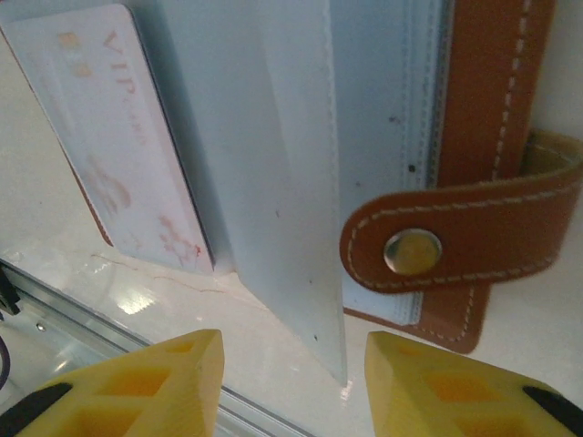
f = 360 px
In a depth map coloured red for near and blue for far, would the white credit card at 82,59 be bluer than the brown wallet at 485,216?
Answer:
yes
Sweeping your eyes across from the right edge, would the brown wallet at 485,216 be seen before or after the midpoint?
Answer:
before
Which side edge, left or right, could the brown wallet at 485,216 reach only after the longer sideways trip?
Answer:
left
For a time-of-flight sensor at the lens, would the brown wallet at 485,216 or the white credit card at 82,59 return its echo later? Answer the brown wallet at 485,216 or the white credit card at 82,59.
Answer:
the white credit card
